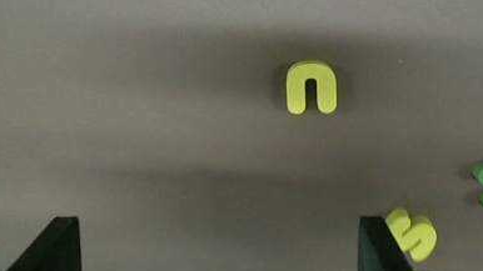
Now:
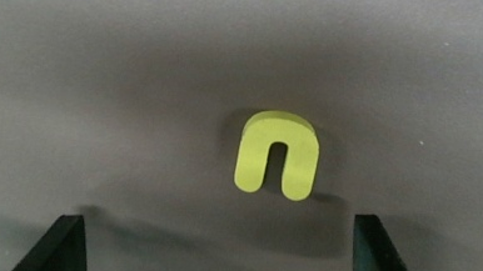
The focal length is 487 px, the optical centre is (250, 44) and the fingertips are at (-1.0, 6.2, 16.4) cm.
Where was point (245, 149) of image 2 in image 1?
[289, 86]
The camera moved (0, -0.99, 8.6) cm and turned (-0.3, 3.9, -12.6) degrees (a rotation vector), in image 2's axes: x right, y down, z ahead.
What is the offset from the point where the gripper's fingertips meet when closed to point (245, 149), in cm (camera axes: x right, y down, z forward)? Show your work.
Match in image 1: (289, 86)
Lens distortion: small
Without the rotation = (289, 86) rotated by (0.3, -3.9, 12.6) degrees = (246, 87)
Disparity in y = 87 - 149 = -62 px
Pixels from centre = 87 - 44 = 43 px
Depth = (focal length * move down - pixels from centre * move ahead) / disparity = (487 * (-0.99) - 43 * 8.6) / (-62) = (-482.13 - 369.8) / (-62) = -851.93 / (-62) = 13.7 cm
Right of the camera = (x - centre x) * depth / focal length = (245 - 250) * 13.7 / 487 = -0.1 cm
Down from the camera = (y - centre y) * depth / focal length = (149 - 44) * 13.7 / 487 = 3.0 cm
Offset = (right, down, depth) - fingertips = (-0.1, 3.0, 13.7) - (-1.0, 6.2, 16.4) = (0.9, -3.2, -2.7) cm
Between the fingers? no
